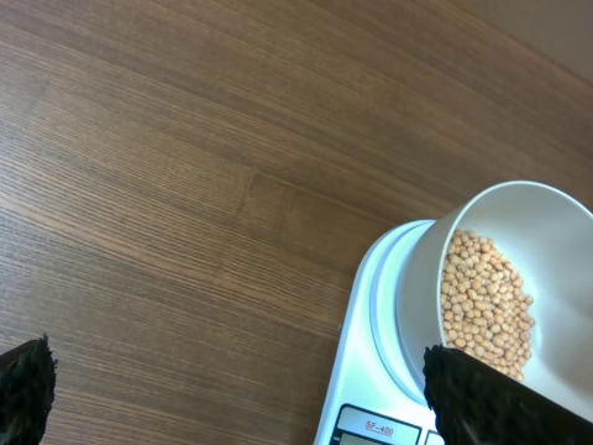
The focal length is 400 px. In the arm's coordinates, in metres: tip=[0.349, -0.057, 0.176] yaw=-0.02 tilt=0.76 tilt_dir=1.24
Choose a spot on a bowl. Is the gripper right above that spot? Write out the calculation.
Bowl: at (562, 251)
Going straight down, the gripper lands at: (169, 342)
Error right in the image ≈ 0.273 m
Error up in the image ≈ 0.064 m
Image right, in the arm's axes = (cos(yaw), sin(yaw)) = (cos(-0.02), sin(-0.02)) = (1.000, -0.020)
Image up, in the arm's axes = (-sin(yaw), cos(yaw)) = (0.020, 1.000)
Move = error right × image right + error up × image up = 0.273 × (1.000, -0.020) + 0.064 × (0.020, 1.000) = (0.274, 0.059) m
Goal = tip + move = (0.349, -0.057) + (0.274, 0.059) = (0.623, 0.002) m
Distance to move = √(0.274² + 0.059²) = 0.280 m
Lined up (within 0.02 m)? 0.280 ≥ 0.02, so no
